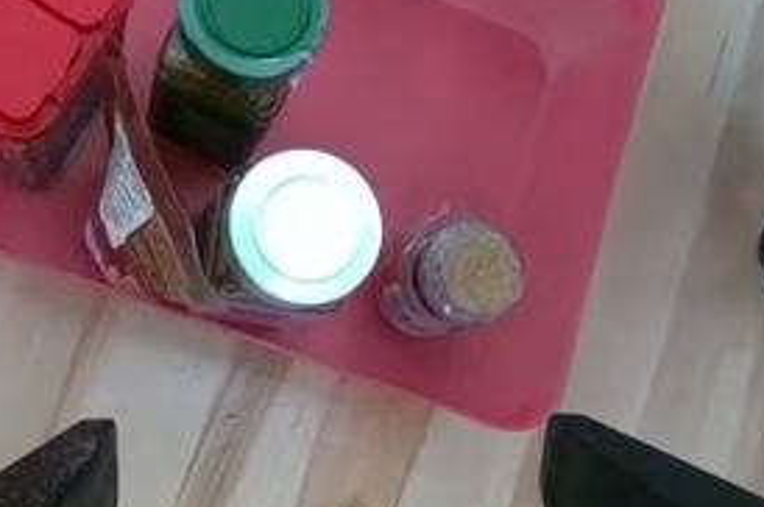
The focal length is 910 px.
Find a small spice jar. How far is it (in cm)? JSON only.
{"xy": [453, 288], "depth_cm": 31.6}
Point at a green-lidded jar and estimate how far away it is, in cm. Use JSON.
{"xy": [255, 6], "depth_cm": 25.8}
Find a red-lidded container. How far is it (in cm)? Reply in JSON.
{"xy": [26, 26], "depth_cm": 27.2}
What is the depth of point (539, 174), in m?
0.383
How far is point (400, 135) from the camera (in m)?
0.379
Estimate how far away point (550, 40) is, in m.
0.387
